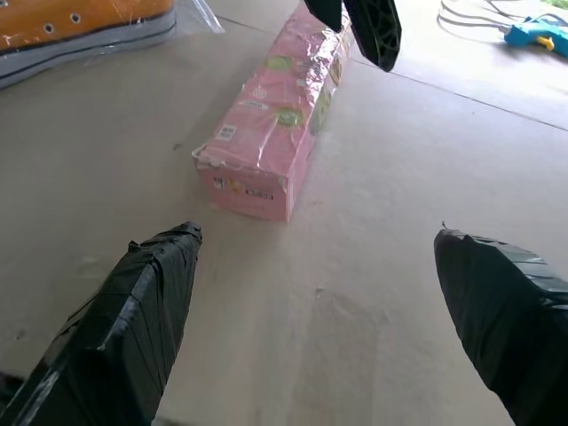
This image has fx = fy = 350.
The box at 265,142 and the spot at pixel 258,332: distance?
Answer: 105 mm
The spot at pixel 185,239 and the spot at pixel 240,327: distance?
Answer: 105 mm
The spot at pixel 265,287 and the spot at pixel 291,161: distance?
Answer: 72 mm
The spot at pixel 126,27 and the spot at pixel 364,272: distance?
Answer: 298 mm
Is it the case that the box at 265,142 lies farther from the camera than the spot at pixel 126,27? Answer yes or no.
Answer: No
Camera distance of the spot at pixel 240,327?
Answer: 181 mm
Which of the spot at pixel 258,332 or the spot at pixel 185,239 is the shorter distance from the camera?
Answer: The spot at pixel 185,239
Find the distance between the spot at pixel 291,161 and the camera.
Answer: 195 mm
